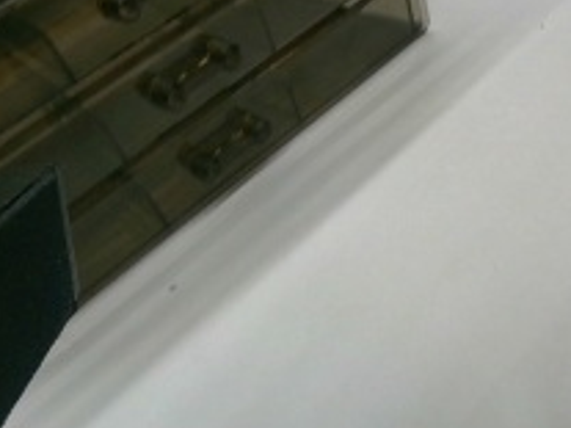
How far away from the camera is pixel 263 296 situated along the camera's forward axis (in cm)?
20.2

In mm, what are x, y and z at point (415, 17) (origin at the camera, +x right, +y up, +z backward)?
(60, 90, -271)

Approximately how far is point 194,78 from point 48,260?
0.453 ft

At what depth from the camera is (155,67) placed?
206 millimetres

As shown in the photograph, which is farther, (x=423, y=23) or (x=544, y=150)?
(x=423, y=23)

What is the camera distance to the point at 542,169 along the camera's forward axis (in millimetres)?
201

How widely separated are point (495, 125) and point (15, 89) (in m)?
0.166

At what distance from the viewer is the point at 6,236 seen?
0.079m

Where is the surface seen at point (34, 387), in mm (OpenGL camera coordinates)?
(-85, -59, -206)

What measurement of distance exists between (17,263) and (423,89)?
0.204 m

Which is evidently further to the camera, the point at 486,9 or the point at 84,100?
the point at 486,9

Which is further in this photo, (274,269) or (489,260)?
(274,269)

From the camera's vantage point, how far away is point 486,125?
0.738ft

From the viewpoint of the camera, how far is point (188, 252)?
0.229 m

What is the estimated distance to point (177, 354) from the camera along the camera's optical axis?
0.197 meters

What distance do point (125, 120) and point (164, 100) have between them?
0.050ft

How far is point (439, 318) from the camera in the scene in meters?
0.175

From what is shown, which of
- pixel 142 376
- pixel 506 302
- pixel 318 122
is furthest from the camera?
pixel 318 122

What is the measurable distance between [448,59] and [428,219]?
0.095 meters

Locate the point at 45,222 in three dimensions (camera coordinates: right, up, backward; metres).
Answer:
(-0.035, -0.001, -0.089)

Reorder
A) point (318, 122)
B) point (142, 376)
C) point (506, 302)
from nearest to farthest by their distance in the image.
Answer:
point (506, 302)
point (142, 376)
point (318, 122)

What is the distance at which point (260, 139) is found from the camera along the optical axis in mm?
245

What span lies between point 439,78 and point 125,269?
15.2 centimetres
